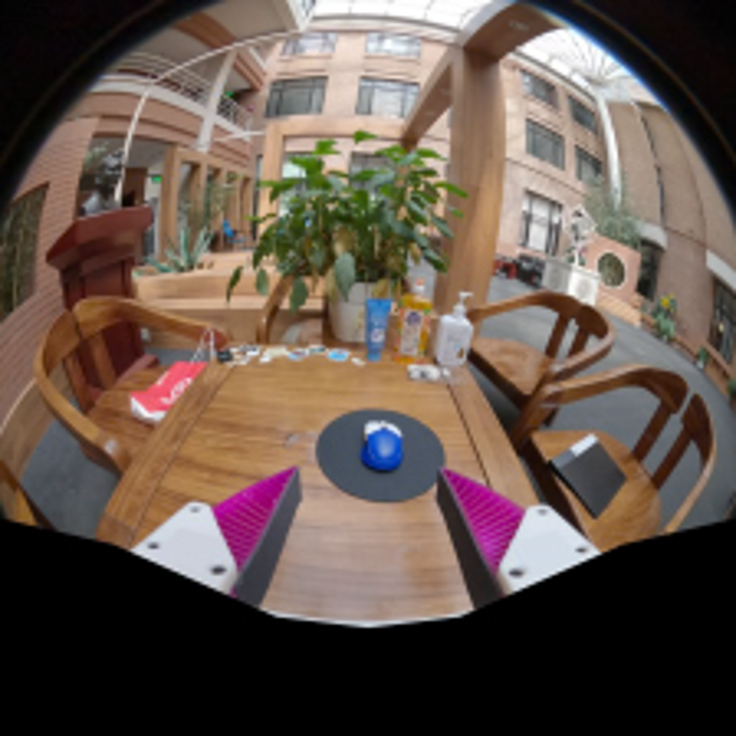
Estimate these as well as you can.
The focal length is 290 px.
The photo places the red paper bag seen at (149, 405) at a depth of 636 millimetres.
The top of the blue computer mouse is 47 millimetres above the table.
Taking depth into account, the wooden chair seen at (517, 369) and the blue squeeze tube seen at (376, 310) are 793 millimetres apart.
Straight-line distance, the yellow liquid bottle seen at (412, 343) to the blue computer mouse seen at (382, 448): 363 millimetres.
